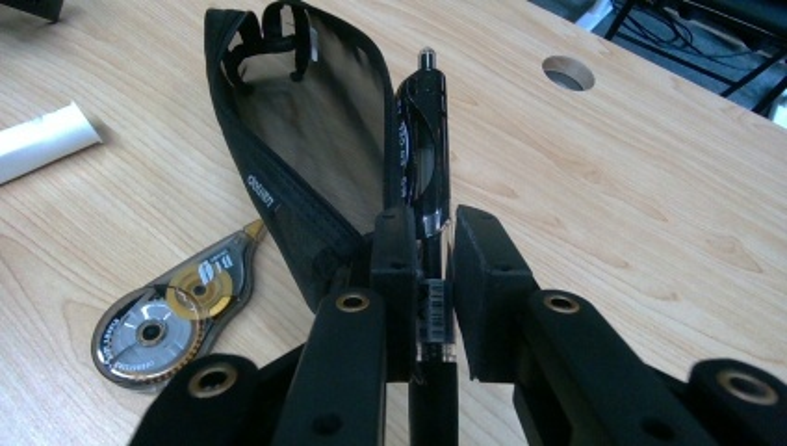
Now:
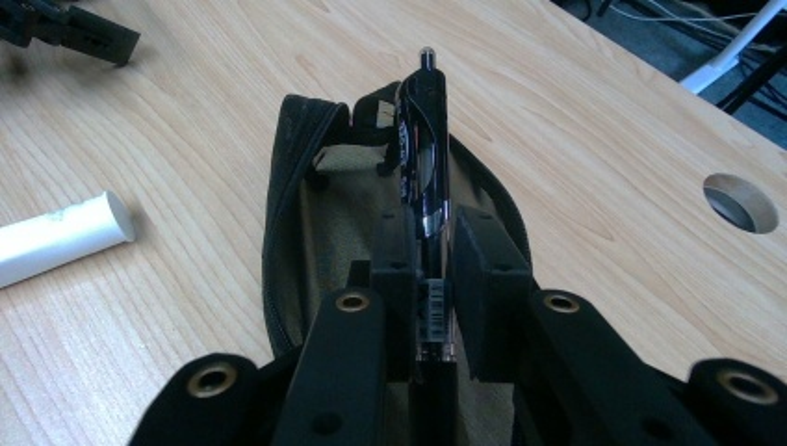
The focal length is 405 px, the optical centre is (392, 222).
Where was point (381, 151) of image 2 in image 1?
[291, 59]
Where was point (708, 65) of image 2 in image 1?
[588, 13]
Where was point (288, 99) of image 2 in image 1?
[208, 14]
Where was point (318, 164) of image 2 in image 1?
[243, 76]
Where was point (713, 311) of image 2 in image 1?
[550, 140]
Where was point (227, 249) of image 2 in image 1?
[181, 142]
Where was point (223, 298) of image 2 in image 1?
[185, 172]
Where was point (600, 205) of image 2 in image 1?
[466, 84]
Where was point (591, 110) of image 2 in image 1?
[456, 22]
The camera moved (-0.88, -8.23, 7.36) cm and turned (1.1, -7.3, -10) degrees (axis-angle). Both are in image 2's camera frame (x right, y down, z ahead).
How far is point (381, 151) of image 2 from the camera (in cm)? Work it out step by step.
In image 1: (291, 59)
Lens distortion: small
Without the rotation = (291, 59) rotated by (-1.1, 7.3, 10) degrees = (373, 61)
Parallax in y = 61 - 151 = -90 px
Pixels from centre = 61 - 222 = -161 px
Depth = (focal length * move down - pixels from centre * move ahead) / parallax = (405 * (-8.23) - (-161) * 7.36) / (-90) = (-3333.15 - (-1184.96)) / (-90) = -2148.19 / (-90) = 23.9 cm
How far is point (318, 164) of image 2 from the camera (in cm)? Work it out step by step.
In image 1: (243, 76)
Lens distortion: small
Without the rotation = (243, 76) rotated by (-1.1, 7.3, 10) degrees = (325, 71)
Parallax in y = 71 - 164 = -93 px
Pixels from centre = 71 - 222 = -151 px
Depth = (focal length * move down - pixels from centre * move ahead) / parallax = (405 * (-8.23) - (-151) * 7.36) / (-93) = (-3333.15 - (-1111.36)) / (-93) = -2221.79 / (-93) = 23.9 cm
